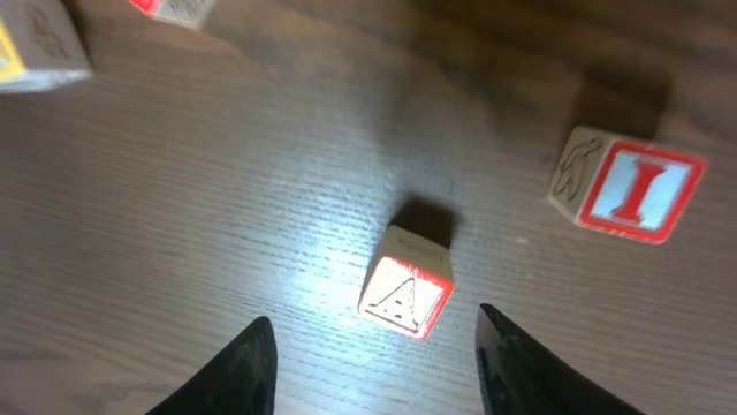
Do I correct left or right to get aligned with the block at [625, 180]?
right
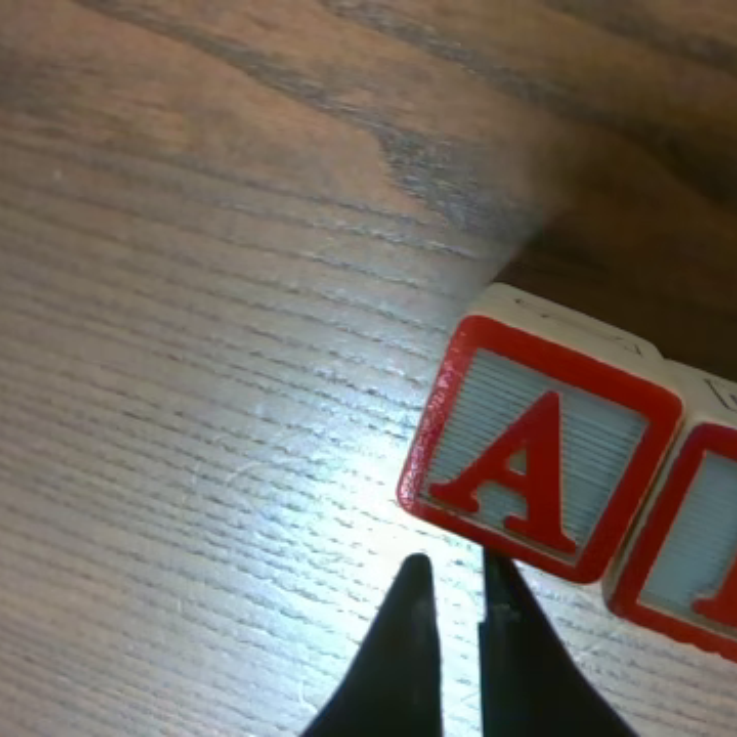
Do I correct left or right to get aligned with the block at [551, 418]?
right
